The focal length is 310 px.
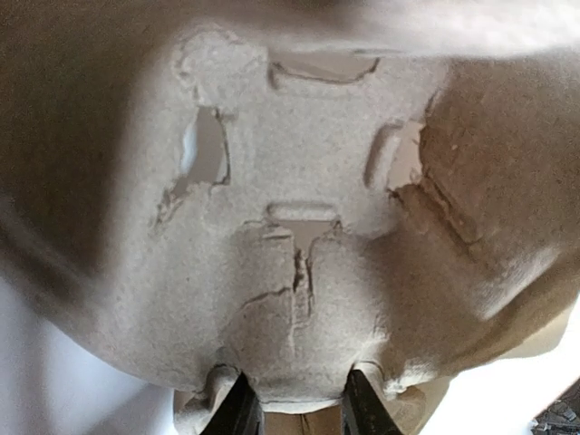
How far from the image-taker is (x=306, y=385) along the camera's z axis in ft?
0.260

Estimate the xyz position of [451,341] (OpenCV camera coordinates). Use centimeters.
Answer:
(4.8, 3.5, 8.2)

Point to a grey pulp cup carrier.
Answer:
(299, 272)

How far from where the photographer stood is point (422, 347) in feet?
0.268

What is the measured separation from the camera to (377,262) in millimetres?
86

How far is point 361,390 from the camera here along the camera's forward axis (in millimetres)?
76

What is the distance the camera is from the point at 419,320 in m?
0.083

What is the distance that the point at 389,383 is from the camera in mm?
80

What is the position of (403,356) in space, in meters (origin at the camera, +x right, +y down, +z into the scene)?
(0.031, 0.039, 0.081)

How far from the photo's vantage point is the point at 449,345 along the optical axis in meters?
0.082

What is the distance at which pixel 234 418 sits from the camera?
0.210ft
